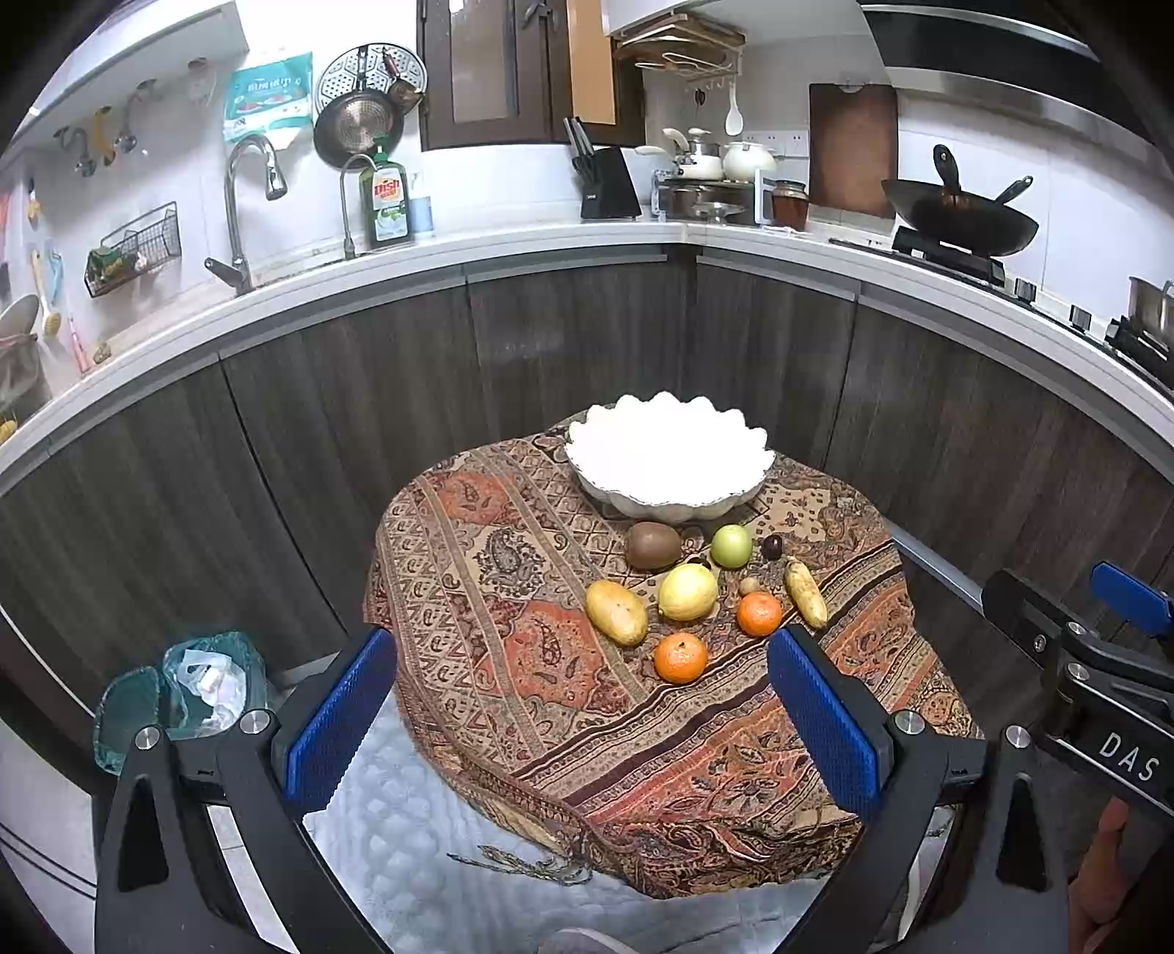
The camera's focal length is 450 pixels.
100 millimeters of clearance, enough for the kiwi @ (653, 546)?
yes
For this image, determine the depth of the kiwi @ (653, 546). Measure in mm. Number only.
480
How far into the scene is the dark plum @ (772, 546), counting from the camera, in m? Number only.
0.496
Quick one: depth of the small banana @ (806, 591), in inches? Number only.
16.9
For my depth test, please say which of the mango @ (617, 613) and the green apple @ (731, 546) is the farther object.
green apple
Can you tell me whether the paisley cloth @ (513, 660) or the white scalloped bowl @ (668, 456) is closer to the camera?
paisley cloth
